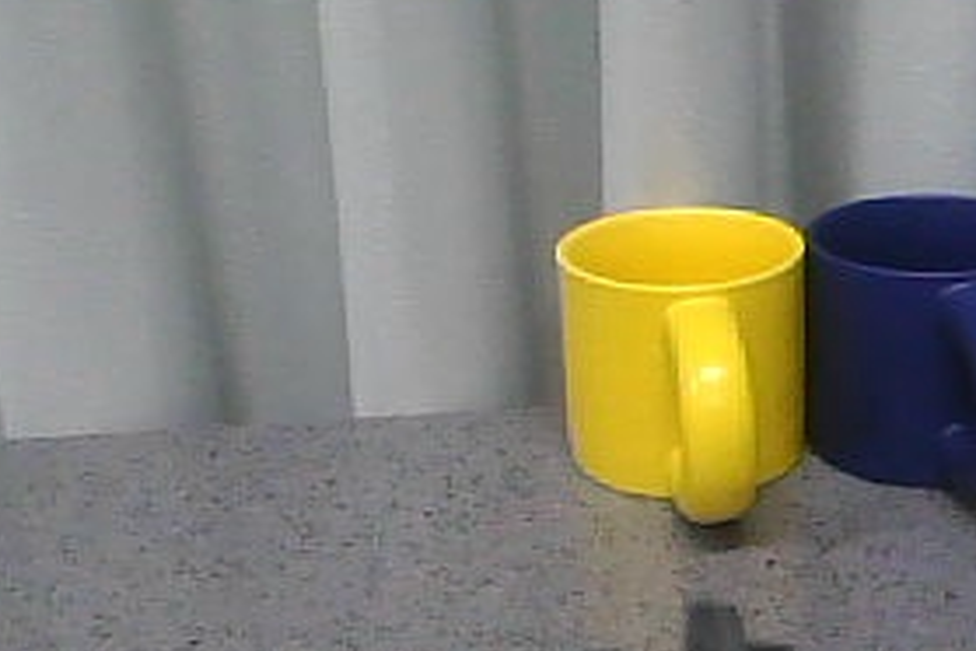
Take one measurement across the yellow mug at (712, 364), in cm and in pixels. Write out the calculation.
True size ~ 8.3 cm
Edges: (564, 364), (799, 364)
Apparent size = 799 - 564 = 235 px
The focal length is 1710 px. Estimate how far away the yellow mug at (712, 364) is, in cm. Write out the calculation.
Depth = focal length * true size / apparent size = 1710 * 8.3 / 235 = 60.4 cm
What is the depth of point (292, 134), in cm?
65.9
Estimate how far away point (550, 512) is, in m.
0.595
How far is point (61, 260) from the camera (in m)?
0.652
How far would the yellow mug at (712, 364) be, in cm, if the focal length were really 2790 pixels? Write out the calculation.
Depth = focal length * true size / apparent size = 2790 * 8.3 / 235 = 98.5 cm
